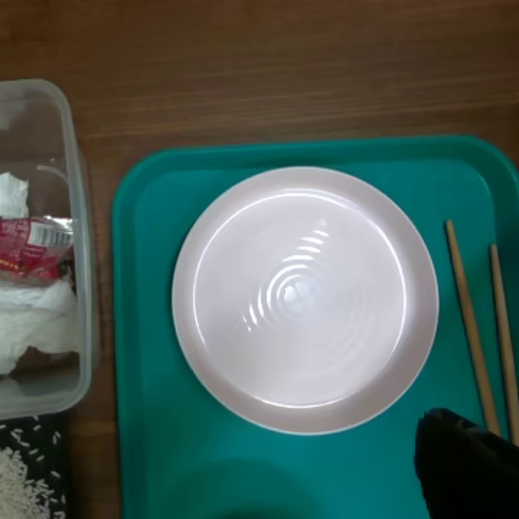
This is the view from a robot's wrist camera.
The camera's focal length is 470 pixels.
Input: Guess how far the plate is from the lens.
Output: 34.7 centimetres
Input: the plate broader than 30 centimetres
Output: no
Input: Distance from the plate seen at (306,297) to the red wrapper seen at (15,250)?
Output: 21.0 centimetres
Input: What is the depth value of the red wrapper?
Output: 31.9 centimetres
